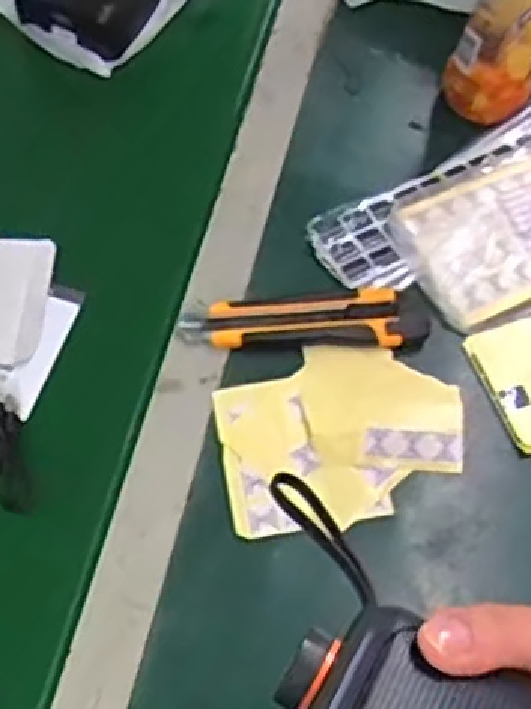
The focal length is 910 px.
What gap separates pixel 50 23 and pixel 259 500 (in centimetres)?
39.6

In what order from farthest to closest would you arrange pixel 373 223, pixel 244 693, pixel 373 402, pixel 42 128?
1. pixel 42 128
2. pixel 373 223
3. pixel 373 402
4. pixel 244 693

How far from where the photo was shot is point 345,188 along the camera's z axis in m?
0.677

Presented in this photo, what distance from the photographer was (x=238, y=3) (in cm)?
77.0

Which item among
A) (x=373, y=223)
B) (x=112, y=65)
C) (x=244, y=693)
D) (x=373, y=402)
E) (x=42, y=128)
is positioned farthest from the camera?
(x=42, y=128)

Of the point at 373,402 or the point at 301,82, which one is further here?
the point at 301,82

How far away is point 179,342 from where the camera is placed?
59.1cm

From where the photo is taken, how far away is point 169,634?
512mm

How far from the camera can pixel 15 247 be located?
2.012 ft

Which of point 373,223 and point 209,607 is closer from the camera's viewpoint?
point 209,607

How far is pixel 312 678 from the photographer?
0.281 meters

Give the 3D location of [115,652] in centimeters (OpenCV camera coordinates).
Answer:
(-8.2, 16.4, 50.1)

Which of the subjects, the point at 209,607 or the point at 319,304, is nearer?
the point at 209,607

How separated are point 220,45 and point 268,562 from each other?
458 mm

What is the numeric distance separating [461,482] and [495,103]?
0.293 m

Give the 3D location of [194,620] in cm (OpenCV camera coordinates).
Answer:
(-4.0, 15.1, 51.4)

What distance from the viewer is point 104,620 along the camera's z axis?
1.670ft

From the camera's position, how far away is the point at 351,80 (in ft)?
2.336

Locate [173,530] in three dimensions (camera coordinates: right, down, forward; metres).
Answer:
(-0.054, 0.105, 0.539)

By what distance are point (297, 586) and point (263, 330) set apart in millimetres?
164

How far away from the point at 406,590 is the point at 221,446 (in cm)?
14.0

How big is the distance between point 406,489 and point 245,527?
101mm

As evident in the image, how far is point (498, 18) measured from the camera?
24.32 inches
